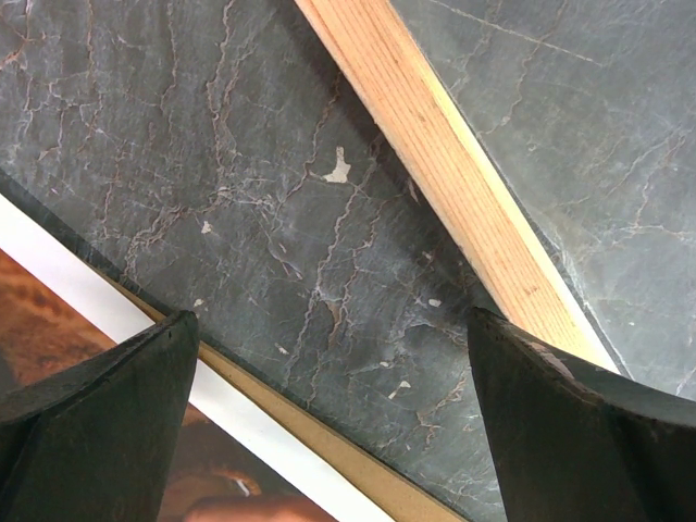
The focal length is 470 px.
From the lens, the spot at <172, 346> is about 0.123 m away.
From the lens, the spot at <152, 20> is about 0.133 m away.
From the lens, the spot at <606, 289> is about 0.147 m away.
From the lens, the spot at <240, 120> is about 0.139 m away.
